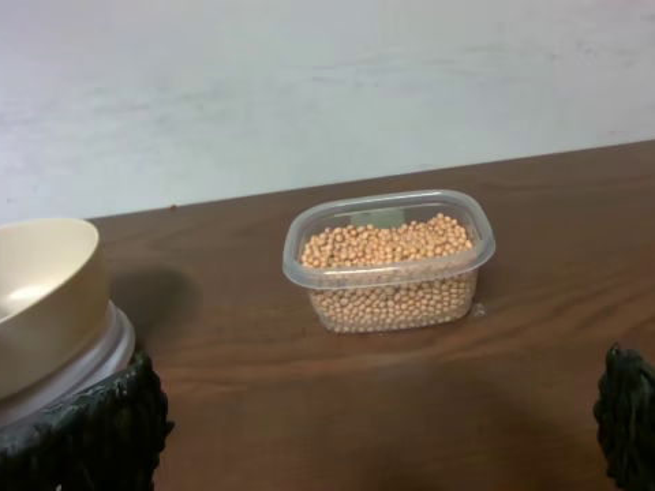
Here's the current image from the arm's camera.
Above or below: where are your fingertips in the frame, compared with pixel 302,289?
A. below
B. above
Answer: A
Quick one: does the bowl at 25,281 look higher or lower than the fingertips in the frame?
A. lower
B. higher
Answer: B
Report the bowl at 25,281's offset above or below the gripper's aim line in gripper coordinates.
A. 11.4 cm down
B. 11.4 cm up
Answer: A
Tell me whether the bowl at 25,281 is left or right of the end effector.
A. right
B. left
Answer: B
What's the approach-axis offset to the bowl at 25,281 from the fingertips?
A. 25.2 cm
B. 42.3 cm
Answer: A
